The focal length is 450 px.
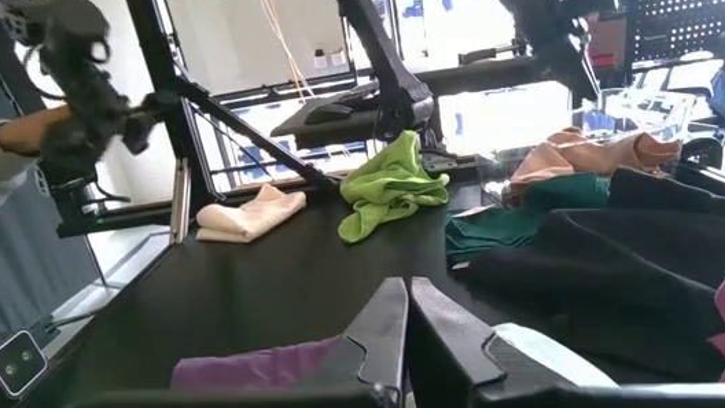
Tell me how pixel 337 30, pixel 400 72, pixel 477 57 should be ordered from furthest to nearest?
pixel 337 30, pixel 477 57, pixel 400 72

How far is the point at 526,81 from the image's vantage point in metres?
1.107

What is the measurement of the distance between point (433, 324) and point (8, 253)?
8.426 ft

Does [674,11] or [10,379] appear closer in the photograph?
[10,379]

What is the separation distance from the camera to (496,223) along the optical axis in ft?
1.683

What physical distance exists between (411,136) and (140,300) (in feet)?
1.424

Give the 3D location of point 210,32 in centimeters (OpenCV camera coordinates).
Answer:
(-114.9, -129.9, 344.8)

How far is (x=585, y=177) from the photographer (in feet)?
1.571

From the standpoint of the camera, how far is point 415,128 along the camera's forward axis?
2.458ft

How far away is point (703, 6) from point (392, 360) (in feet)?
8.695

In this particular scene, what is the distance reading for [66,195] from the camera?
2.599 ft

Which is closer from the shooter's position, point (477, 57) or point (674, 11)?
point (477, 57)

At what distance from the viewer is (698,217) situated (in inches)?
14.90

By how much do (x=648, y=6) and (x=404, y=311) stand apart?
2.533 metres

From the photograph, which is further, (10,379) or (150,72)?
(150,72)

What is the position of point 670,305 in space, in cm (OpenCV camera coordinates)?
(21.4, 7.1, 30.2)

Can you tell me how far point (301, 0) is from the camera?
3.299 meters

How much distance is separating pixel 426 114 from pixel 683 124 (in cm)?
36.1

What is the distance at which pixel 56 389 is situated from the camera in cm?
38.5

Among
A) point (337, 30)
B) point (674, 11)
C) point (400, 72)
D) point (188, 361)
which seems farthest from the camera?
point (337, 30)

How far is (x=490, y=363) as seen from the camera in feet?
0.208

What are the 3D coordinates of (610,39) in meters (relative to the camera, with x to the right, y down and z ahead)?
(1.175, -0.780, 2.121)

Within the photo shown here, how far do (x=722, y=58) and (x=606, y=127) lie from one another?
2.052m
